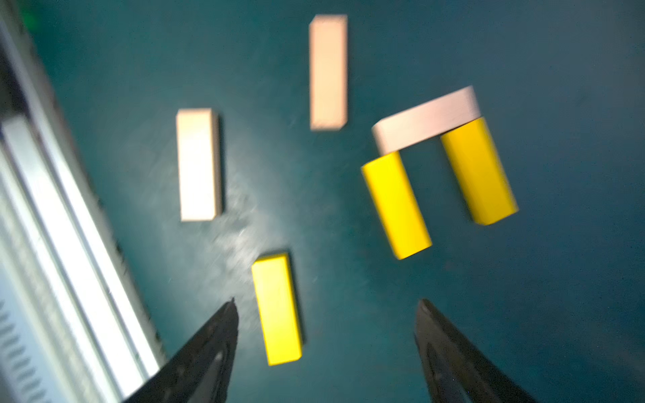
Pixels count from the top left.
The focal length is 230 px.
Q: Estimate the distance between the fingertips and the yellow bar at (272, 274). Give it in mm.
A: 123 millimetres
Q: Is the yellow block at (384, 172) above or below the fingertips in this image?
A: above
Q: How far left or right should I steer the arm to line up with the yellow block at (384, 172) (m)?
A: 0.058 metres to the right
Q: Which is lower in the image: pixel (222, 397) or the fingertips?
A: pixel (222, 397)
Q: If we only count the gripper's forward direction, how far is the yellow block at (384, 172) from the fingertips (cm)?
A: 13.6 centimetres
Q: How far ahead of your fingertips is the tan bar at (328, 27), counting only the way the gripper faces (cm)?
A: 19.0 centimetres
